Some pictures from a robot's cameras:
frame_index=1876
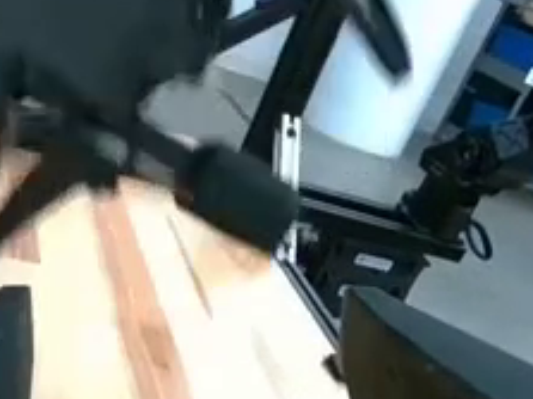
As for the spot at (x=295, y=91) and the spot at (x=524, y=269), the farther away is the spot at (x=524, y=269).
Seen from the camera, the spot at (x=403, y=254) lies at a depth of 91.7cm.
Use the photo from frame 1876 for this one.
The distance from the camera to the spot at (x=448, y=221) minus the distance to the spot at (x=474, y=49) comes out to -393.5cm.
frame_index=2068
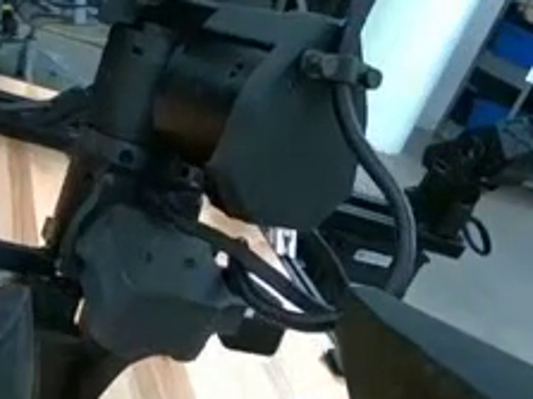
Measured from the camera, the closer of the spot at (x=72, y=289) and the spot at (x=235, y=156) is the spot at (x=235, y=156).
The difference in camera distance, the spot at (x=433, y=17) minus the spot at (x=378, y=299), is 401.5cm.
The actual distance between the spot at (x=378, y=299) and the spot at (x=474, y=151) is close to 81.9cm.
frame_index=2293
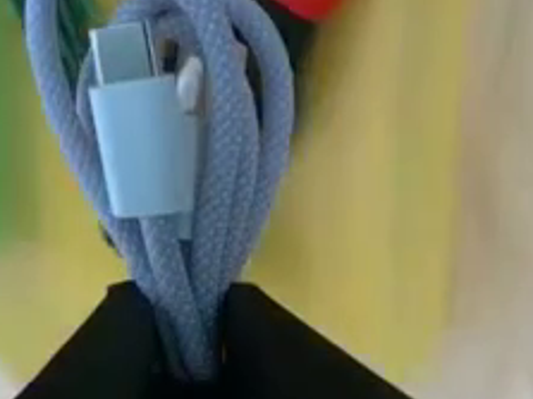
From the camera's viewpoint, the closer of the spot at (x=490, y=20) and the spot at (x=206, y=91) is the spot at (x=206, y=91).
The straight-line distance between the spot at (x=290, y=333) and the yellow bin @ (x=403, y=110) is 15.5cm.
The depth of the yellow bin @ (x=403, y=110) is 23.6cm.
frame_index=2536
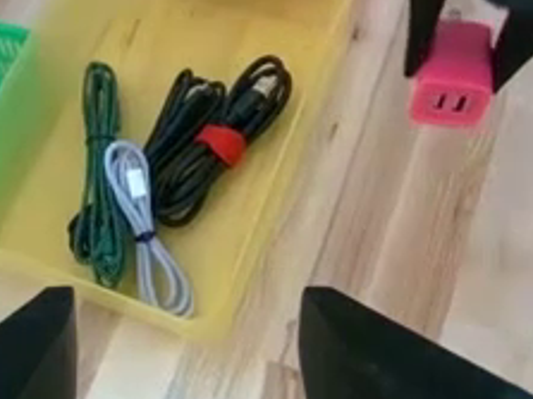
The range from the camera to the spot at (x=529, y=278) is 46.9cm.
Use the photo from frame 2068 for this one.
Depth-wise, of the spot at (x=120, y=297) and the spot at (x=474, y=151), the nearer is the spot at (x=120, y=297).
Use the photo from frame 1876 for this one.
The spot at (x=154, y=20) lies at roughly 25.4cm from the camera.
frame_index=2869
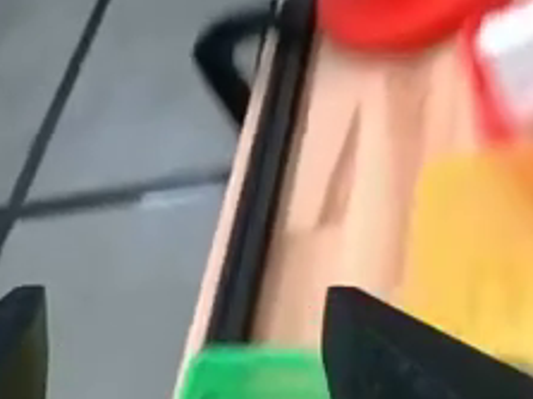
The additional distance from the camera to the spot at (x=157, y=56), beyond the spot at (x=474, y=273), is 197.7cm.
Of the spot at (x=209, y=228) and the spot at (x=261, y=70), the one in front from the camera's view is the spot at (x=261, y=70).
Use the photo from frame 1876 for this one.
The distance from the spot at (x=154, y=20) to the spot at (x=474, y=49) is 484.7cm.
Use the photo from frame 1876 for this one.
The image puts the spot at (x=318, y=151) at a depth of 422.9cm.
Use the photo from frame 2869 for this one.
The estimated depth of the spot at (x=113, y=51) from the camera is 256.0cm.
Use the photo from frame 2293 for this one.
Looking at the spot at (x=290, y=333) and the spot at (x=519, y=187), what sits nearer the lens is the spot at (x=290, y=333).
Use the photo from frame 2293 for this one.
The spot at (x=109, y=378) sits 7.4cm from the camera.
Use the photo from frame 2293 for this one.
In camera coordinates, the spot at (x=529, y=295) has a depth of 23.0cm.
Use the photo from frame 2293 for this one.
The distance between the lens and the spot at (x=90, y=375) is 7.5cm.
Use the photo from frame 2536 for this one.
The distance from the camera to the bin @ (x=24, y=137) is 50.5cm.
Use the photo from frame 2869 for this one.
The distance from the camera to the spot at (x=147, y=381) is 160.7cm.
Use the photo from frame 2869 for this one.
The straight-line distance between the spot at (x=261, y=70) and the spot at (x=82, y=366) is 125.9cm.
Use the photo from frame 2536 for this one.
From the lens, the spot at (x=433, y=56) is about 38.1cm away.
